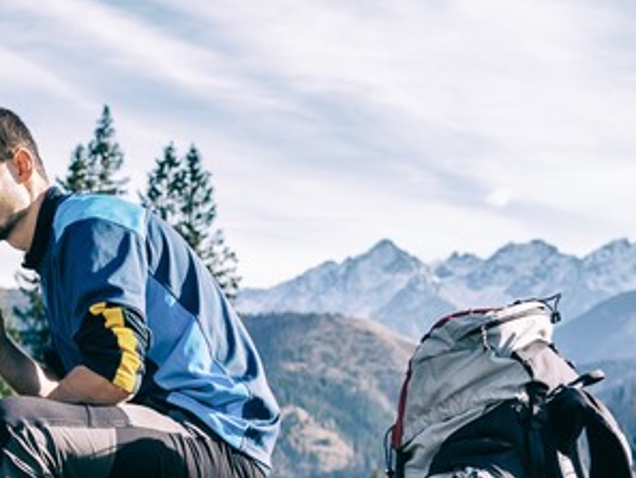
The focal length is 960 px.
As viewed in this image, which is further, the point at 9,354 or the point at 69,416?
the point at 9,354

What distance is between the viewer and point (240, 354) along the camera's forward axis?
4.19 meters

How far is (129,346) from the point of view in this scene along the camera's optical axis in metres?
3.59

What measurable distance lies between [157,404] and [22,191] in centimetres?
115

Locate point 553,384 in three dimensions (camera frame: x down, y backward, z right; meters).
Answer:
(0.55, -3.77, 0.87)

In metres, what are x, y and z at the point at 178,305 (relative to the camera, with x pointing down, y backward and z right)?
(0.28, -3.98, -0.59)

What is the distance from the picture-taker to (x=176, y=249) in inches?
162

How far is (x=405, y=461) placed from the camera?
3.83 metres

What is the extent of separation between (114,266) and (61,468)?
81cm

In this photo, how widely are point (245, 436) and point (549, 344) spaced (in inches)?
50.7

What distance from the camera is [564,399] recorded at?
3671 mm

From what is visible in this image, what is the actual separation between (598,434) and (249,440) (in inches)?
54.1

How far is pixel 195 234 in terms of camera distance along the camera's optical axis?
44336mm

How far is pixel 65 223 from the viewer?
388 cm

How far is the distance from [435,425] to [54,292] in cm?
163

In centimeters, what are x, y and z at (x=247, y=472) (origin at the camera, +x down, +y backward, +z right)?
(100, -405, -30)

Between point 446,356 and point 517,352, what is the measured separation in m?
0.26

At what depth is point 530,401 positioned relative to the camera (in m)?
3.70

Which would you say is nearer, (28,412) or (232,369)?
(28,412)

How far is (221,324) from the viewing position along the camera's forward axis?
4161mm
